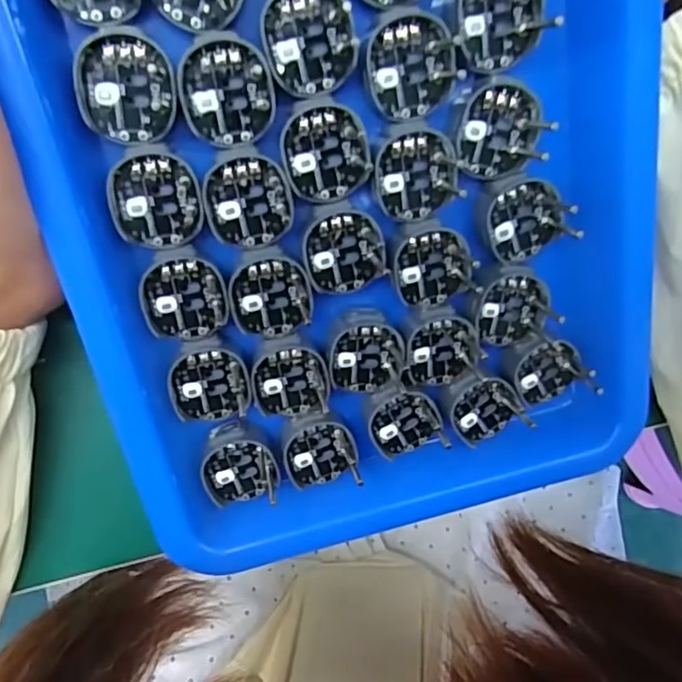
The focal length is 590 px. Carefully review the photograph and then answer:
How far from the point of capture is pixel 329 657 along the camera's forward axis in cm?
33.3

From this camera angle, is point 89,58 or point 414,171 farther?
point 414,171

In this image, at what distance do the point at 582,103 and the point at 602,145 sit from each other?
0.047ft

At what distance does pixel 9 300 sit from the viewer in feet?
0.536

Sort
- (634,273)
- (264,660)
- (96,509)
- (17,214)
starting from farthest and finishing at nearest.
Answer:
(264,660), (96,509), (634,273), (17,214)

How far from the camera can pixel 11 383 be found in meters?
0.178

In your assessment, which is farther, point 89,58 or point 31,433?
point 31,433

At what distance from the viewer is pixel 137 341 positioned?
0.569ft

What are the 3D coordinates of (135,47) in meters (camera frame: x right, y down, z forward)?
(-0.055, -0.078, 0.157)

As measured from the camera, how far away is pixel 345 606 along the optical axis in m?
0.348

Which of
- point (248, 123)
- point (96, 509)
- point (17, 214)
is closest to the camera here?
point (17, 214)

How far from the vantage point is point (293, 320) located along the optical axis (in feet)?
0.628

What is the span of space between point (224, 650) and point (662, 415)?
26.1 cm

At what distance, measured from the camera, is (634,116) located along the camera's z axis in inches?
6.69

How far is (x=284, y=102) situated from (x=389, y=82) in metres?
0.031

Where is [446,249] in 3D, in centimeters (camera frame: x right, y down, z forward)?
(3.4, -2.9, 19.1)

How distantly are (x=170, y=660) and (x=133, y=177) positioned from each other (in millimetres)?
275

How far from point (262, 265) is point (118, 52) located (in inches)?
2.70

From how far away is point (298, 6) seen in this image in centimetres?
16.0

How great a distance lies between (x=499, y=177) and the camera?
186mm

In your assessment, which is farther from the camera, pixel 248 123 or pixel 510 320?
pixel 510 320

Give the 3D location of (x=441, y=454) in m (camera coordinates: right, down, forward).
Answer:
(0.039, 0.043, 0.226)

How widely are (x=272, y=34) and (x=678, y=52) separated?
117mm
